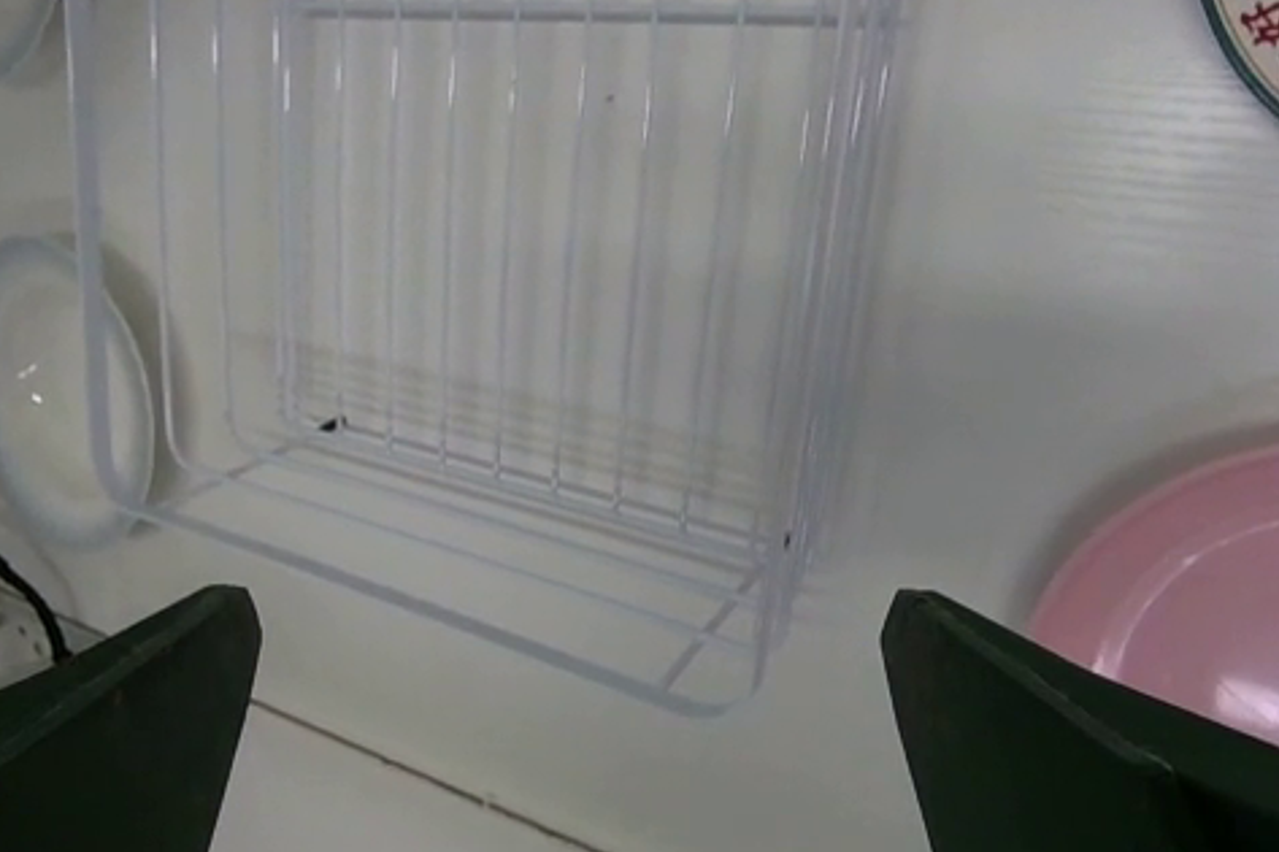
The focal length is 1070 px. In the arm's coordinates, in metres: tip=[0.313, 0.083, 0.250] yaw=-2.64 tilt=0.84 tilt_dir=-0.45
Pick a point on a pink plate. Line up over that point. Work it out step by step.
Pink plate: pixel (1253, 596)
Going straight down, the gripper lands at: (973, 390)
Gap right in the picture ≈ 0.088 m
Gap up in the picture ≈ -0.058 m
Picture right, in the arm's axes = (cos(yaw), sin(yaw)) = (cos(-2.64), sin(-2.64)) = (-0.877, -0.481)
Picture up, in the arm's axes = (-sin(yaw), cos(yaw)) = (0.481, -0.877)
Move = gap right × picture right + gap up × picture up = 0.088 × (-0.877, -0.481) + (-0.058) × (0.481, -0.877) = (-0.105, 0.009) m
New position = tip + move = (0.313, 0.083) + (-0.105, 0.009) = (0.208, 0.092) m
Distance to move = √((-0.105)² + 0.009²) = 0.105 m
Lined up before moving (within 0.02 m)? 0.105 ≥ 0.02, so no
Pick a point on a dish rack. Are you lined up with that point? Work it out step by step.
Dish rack: pixel (520, 74)
Going straight down, the gripper lands at: (973, 390)
Gap right in the picture ≈ -0.184 m
Gap up in the picture ≈ 0.117 m
Picture right, in the arm's axes = (cos(yaw), sin(yaw)) = (cos(-2.64), sin(-2.64)) = (-0.877, -0.481)
Picture up, in the arm's axes = (-sin(yaw), cos(yaw)) = (0.481, -0.877)
Move = gap right × picture right + gap up × picture up = -0.184 × (-0.877, -0.481) + 0.117 × (0.481, -0.877) = (0.218, -0.014) m
New position = tip + move = (0.313, 0.083) + (0.218, -0.014) = (0.531, 0.069) m
Distance to move = √(0.218² + (-0.014)²) = 0.218 m
Lined up (within 0.02 m)? 0.218 ≥ 0.02, so no
